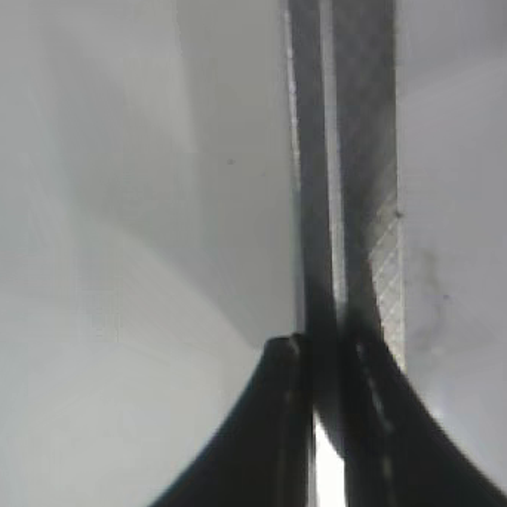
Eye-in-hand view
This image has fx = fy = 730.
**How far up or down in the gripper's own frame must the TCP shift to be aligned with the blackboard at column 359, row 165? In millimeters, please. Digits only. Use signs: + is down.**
-34

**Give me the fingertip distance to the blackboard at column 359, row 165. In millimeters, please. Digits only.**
38

